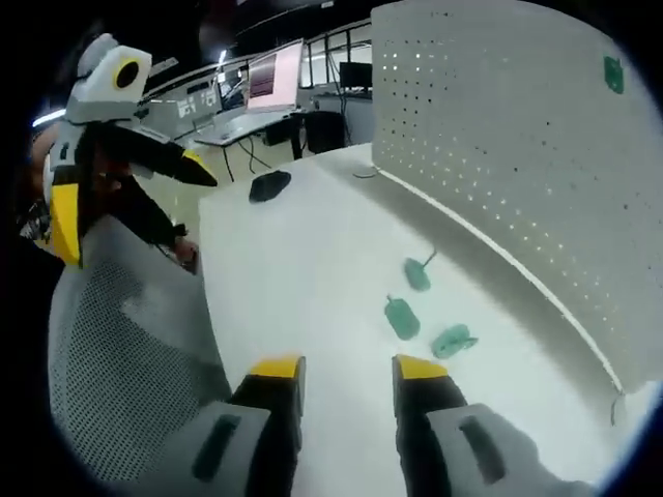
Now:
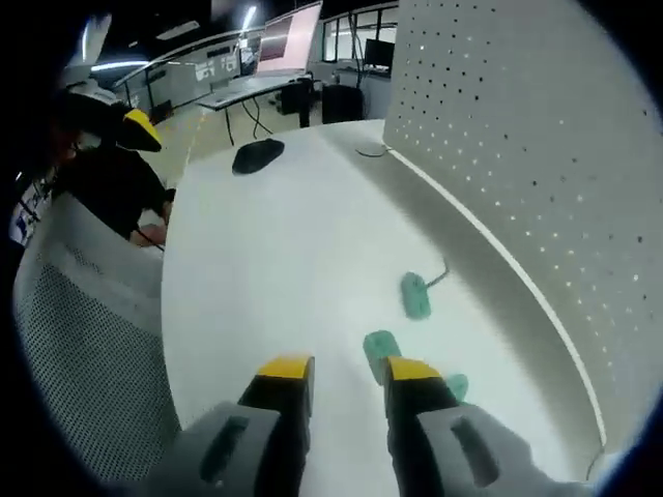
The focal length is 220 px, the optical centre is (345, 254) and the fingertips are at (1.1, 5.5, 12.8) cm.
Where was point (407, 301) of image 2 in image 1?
[410, 278]
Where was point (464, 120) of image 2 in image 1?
[437, 137]
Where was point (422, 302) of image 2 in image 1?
[422, 278]
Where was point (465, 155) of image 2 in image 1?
[441, 166]
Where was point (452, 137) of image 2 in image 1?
[428, 151]
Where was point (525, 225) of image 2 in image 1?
[508, 219]
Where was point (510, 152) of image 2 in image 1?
[481, 156]
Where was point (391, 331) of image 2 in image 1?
[404, 299]
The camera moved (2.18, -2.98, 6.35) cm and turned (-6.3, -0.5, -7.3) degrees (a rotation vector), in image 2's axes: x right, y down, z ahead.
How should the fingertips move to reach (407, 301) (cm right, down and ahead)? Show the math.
In image 1: (410, 278)
Lens distortion: small
With the camera's turn undone = (410, 278) rotated by (6.3, 0.5, 7.3) degrees = (410, 262)
Disparity in y = 262 - 301 = -39 px
Pixels from centre = 262 - 254 = 8 px
Depth = (focal length * move down - pixels from centre * move ahead) / disparity = (220 * (-2.98) - 8 * 6.35) / (-39) = (-655.6 - 50.8) / (-39) = -706.4 / (-39) = 18.1 cm
Right of the camera ≈ 5.4 cm
Down from the camera ≈ 4.1 cm
From the fingertips = (right, down, depth) - fingertips = (5.4, 4.1, 18.1) - (1.1, 5.5, 12.8) = (4.3, -1.4, 5.3) cm
If I closed now, would that point be between the fingertips? no
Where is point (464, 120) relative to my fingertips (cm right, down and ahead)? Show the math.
In image 1: (437, 137)
Lens distortion: too large to triangulate
Depth ≈ 20.0 cm
Right of the camera ≈ 14.4 cm
Down from the camera ≈ -16.2 cm
From the fingertips = (right, down, depth) - fingertips = (14.4, -16.2, 20.0) - (1.1, 5.5, 12.8) = (13.3, -21.7, 7.2) cm
If I closed now, would that point be between the fingertips? no
